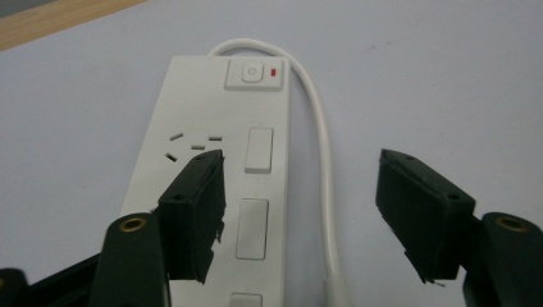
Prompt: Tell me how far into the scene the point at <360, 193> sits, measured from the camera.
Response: 17.0 centimeters

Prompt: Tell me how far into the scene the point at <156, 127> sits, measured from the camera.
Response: 17.0 centimeters

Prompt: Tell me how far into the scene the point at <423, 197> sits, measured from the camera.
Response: 7.5 centimeters

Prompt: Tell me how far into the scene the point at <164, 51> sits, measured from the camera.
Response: 23.8 centimeters

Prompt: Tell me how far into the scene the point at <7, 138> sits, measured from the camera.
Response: 20.0 centimeters

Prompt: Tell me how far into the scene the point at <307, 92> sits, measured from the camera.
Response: 20.0 centimeters

